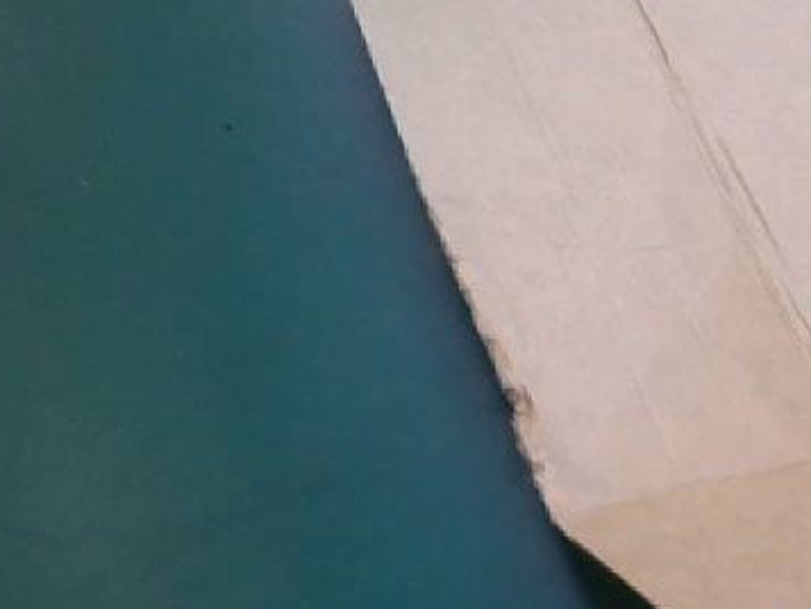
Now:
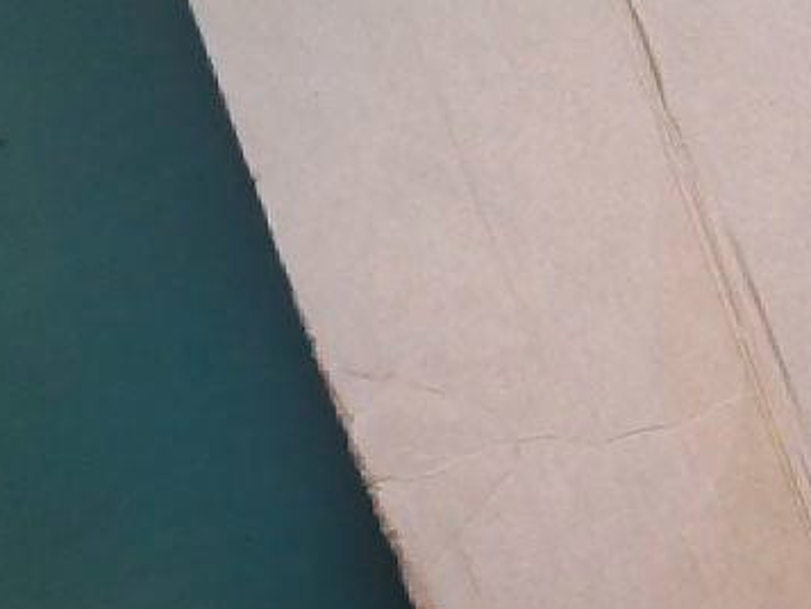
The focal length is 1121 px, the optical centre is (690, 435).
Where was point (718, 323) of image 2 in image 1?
[711, 194]
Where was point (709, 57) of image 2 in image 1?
[699, 37]
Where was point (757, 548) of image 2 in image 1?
[748, 341]
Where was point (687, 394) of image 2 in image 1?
[688, 240]
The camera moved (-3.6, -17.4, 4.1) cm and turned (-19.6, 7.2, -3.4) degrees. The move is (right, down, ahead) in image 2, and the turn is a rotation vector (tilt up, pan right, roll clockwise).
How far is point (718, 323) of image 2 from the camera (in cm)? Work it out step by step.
In image 1: (711, 194)
Lens distortion: small
Corrected for the turn = (711, 194) rotated by (19.6, -7.2, 3.4) degrees = (590, -264)
Shift in y = -264 - 323 = -587 px
Pixels from centre = -264 - 435 = -699 px
Depth = (focal length × move down - pixels from centre × move ahead) / shift = (1121 × (-17.4) - (-699) × 4.1) / (-587) = (-19505.4 - (-2865.9)) / (-587) = -16639.5 / (-587) = 28.3 cm
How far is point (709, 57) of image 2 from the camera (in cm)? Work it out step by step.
In image 1: (699, 37)
Lens distortion: small
Corrected for the turn = (699, 37) rotated by (19.6, -7.2, 3.4) degrees = (585, -485)
Shift in y = -485 - 57 = -542 px
Pixels from centre = -485 - 435 = -920 px
Depth = (focal length × move down - pixels from centre × move ahead) / shift = (1121 × (-17.4) - (-920) × 4.1) / (-542) = (-19505.4 - (-3772)) / (-542) = -15733.4 / (-542) = 29.0 cm
